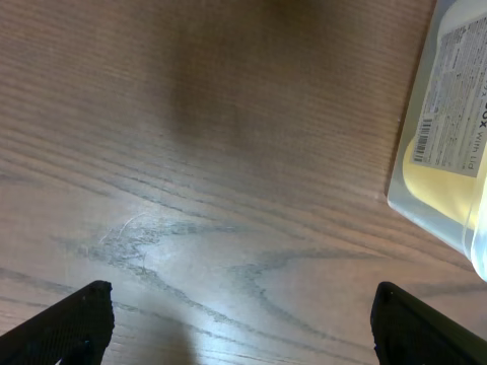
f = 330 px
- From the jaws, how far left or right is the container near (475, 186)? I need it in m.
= right: 0.095
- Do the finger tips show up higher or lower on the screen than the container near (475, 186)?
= lower
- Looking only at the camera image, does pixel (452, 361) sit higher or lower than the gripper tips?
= lower
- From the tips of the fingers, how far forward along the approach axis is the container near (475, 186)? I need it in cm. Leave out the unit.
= 5.0
